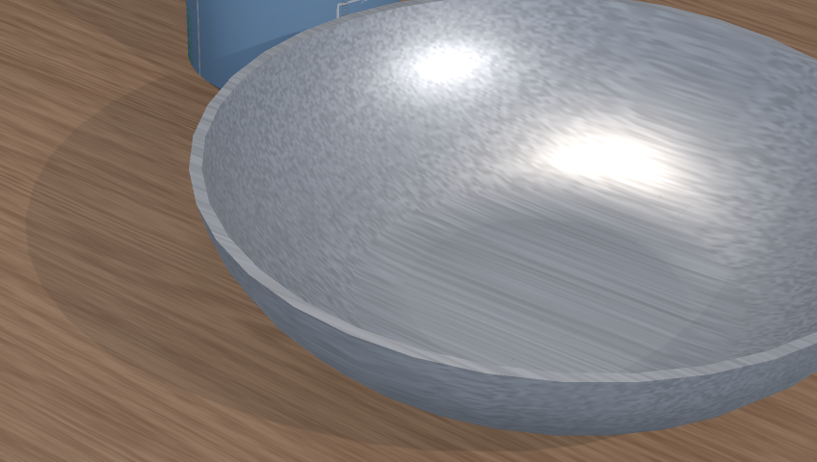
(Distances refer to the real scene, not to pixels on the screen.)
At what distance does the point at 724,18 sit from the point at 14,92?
22.6cm

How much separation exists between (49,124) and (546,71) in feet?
0.470

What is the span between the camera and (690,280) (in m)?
0.498

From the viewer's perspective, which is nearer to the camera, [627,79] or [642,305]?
[642,305]

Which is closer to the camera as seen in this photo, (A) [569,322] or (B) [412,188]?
(A) [569,322]

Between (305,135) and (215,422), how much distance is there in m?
0.094

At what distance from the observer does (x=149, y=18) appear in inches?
24.33

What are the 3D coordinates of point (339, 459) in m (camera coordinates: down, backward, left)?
(0.052, -0.442, 0.016)

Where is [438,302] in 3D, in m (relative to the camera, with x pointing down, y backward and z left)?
(0.018, -0.487, -0.008)

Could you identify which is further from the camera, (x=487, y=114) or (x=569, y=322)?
(x=487, y=114)

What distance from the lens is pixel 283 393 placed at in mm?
461

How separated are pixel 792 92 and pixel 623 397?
147 mm

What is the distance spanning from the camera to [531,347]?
472 millimetres

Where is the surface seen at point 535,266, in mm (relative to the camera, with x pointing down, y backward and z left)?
(9, -502, -32)

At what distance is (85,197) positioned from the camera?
53.0 cm

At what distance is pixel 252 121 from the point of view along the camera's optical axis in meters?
0.498

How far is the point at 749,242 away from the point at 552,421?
0.387ft

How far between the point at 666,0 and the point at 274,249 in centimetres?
21.3

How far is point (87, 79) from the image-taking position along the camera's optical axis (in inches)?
23.00

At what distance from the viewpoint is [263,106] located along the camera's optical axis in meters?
0.503

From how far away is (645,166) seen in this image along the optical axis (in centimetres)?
53.1
